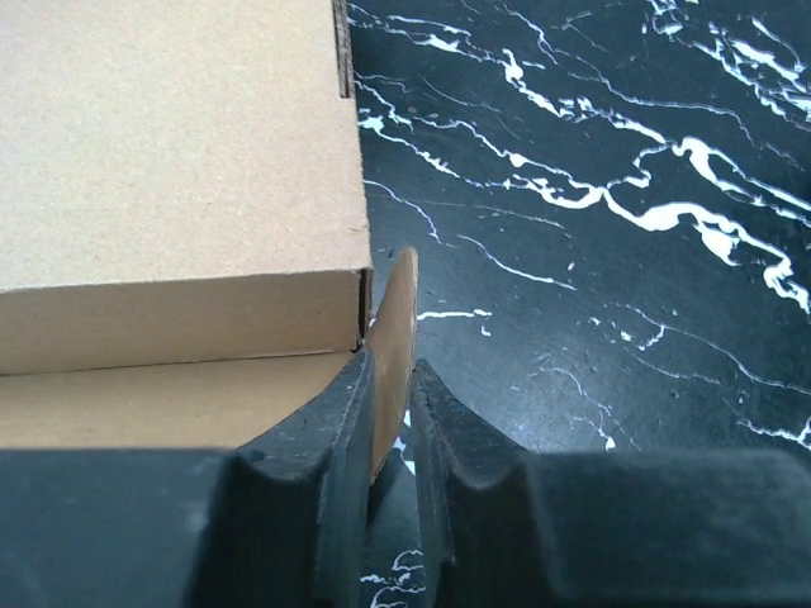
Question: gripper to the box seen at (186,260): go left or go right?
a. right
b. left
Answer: b. left

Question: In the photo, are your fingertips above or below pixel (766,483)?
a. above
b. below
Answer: a. above

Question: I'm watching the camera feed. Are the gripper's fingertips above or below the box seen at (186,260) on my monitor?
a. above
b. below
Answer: b. below

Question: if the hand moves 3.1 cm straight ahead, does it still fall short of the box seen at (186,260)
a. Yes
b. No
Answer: b. No

